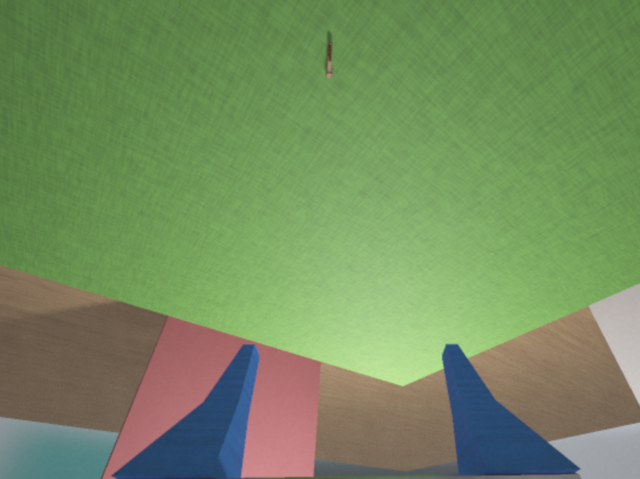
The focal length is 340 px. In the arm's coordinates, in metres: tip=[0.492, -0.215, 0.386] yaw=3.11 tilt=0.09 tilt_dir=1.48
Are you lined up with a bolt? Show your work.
Bolt: pixel (329, 61)
Spot straight below the gripper: (354, 56)
Gap right in the image ≈ -0.022 m
Gap up in the image ≈ -0.003 m
Image right, in the arm's axes = (cos(yaw), sin(yaw)) = (cos(3.11), sin(3.11)) = (-1.000, 0.032)
Image up, in the arm's axes = (-sin(yaw), cos(yaw)) = (-0.032, -1.000)
Move = gap right × image right + gap up × image up = -0.022 × (-1.000, 0.032) + (-0.003) × (-0.032, -1.000) = (0.022, 0.002) m
Target = tip + move = (0.492, -0.215) + (0.022, 0.002) = (0.514, -0.213) m
Length of the move = √(0.022² + 0.002²) = 0.022 m
Lined up (within 0.02 m)? 0.022 ≥ 0.02, so no
